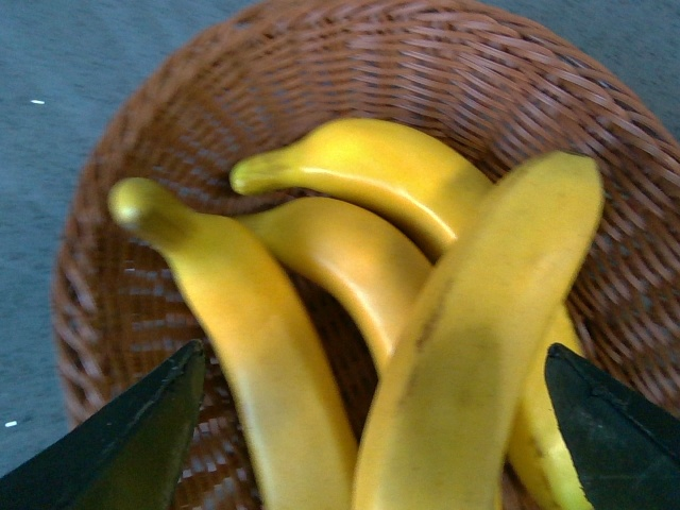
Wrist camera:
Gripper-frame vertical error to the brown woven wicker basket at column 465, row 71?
Shift 4.8 cm up.

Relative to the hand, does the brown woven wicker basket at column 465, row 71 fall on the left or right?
Confirmed: right.

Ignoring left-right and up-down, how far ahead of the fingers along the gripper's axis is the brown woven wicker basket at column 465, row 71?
Approx. 13.7 cm.

